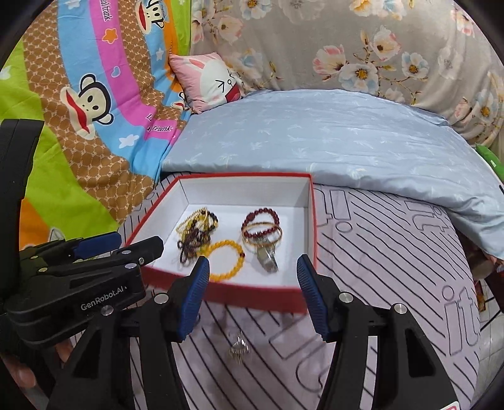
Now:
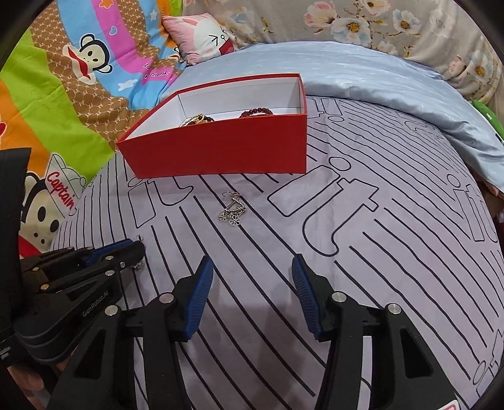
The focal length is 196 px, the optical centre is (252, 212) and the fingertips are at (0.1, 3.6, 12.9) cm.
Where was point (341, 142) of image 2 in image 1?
[346, 267]
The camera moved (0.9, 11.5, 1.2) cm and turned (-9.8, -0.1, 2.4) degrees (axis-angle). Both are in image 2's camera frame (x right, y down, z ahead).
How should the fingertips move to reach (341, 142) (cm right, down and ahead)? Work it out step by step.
Match in image 1: (346, 267)
Lens distortion: too large to triangulate
Depth by eye ≈ 22.0 cm
Right of the camera ≈ 11.3 cm
Down from the camera ≈ -8.9 cm
From the fingertips = (right, down, depth) − fingertips = (11.3, -8.9, 22.0) − (0.1, 3.6, 12.9) = (11.2, -12.5, 9.1) cm
Between the fingers? no
